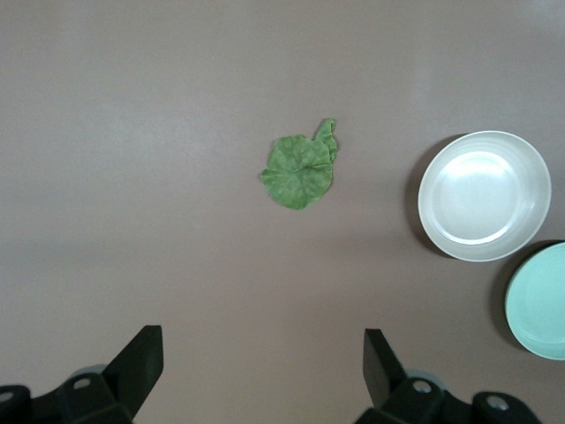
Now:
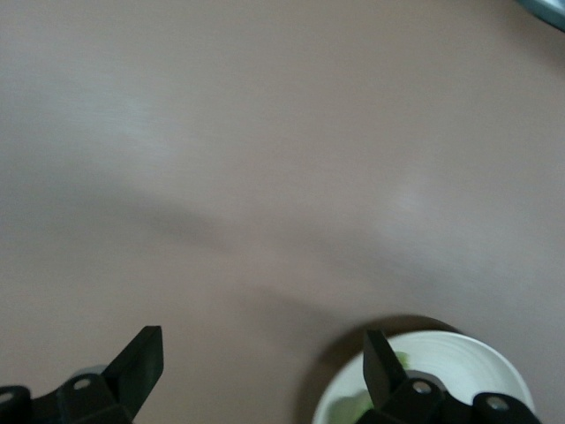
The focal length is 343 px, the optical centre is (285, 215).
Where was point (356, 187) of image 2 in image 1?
[389, 79]
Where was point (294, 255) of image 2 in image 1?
[371, 131]
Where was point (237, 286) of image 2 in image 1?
[348, 160]
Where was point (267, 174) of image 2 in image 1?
[339, 94]
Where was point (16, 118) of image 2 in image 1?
[206, 122]
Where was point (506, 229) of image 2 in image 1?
[487, 64]
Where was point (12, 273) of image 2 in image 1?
[235, 200]
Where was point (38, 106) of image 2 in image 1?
[214, 111]
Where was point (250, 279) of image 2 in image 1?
[353, 154]
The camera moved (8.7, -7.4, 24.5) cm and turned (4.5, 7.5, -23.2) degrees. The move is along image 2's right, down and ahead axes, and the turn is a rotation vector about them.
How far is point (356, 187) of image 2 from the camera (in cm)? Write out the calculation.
In image 1: (389, 79)
Lens distortion: small
With the camera's turn undone = (389, 79) rotated by (-4.5, -7.5, 23.2) degrees = (378, 153)
Disparity in y = 153 − 187 = -34 px
Pixels from centre = 153 − 215 = -62 px
Depth = (focal length × move down − pixels from centre × move ahead) / disparity = (343 × (-7.4) − (-62) × 24.5) / (-34) = (-2538.2 − (-1519)) / (-34) = -1019.2 / (-34) = 30.0 cm
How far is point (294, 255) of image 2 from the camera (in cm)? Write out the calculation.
In image 1: (371, 131)
Lens distortion: small
With the camera's turn undone = (371, 131) rotated by (-4.5, -7.5, 23.2) degrees = (345, 190)
Disparity in y = 190 − 255 = -65 px
Pixels from centre = 190 − 215 = -25 px
Depth = (focal length × move down − pixels from centre × move ahead) / disparity = (343 × (-7.4) − (-25) × 24.5) / (-65) = (-2538.2 − (-612.5)) / (-65) = -1925.7 / (-65) = 29.6 cm
